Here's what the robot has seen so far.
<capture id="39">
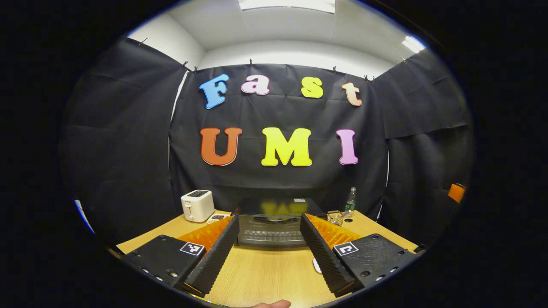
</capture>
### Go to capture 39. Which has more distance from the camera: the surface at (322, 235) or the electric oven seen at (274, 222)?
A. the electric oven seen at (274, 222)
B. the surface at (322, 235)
A

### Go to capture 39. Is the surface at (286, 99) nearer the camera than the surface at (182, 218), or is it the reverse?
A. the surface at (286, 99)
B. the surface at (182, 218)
B

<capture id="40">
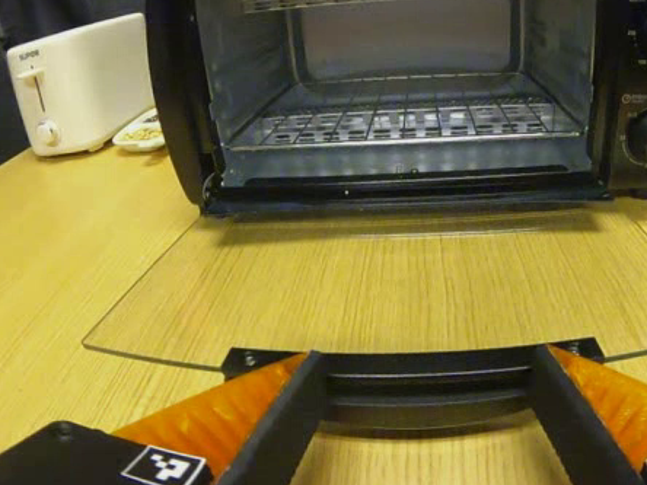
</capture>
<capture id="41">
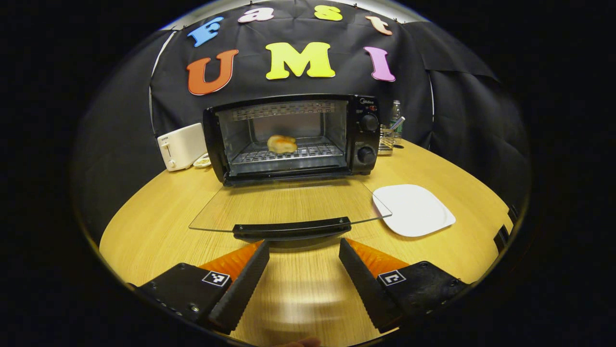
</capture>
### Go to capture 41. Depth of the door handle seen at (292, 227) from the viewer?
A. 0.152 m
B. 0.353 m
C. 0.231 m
A

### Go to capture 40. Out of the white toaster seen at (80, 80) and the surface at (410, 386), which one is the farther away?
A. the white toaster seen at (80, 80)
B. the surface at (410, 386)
A

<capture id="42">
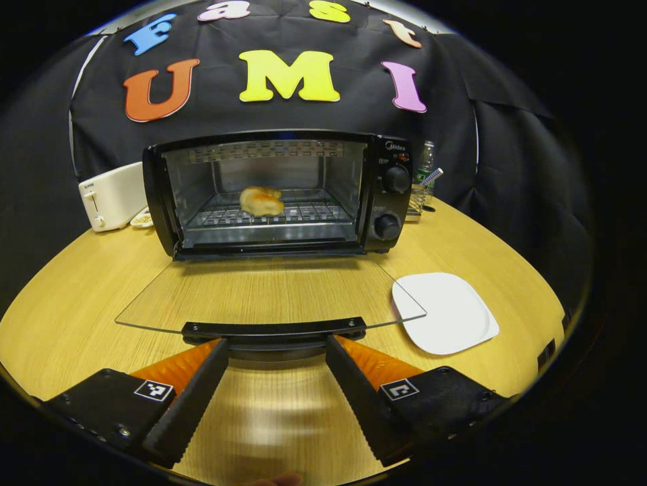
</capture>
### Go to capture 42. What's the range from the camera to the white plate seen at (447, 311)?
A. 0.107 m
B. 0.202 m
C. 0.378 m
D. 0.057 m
B

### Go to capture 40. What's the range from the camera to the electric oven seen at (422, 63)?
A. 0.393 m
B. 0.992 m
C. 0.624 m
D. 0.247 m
A

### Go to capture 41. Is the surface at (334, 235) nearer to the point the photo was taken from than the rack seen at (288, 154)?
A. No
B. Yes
B

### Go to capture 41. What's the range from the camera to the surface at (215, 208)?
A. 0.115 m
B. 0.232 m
B

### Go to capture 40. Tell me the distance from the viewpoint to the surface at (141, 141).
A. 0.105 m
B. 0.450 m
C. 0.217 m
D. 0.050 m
B

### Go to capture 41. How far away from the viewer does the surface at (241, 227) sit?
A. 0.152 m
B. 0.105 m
A

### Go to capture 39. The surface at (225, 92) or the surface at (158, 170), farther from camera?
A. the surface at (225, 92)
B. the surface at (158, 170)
A

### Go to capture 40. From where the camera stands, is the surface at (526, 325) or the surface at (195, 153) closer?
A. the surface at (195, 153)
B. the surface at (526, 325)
B

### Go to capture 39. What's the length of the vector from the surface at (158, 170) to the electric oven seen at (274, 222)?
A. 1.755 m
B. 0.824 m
B

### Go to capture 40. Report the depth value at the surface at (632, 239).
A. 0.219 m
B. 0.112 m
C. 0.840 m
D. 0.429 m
A

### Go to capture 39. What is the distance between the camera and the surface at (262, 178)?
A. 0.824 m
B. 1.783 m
A

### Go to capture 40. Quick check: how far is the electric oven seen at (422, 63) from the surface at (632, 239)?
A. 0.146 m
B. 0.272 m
B

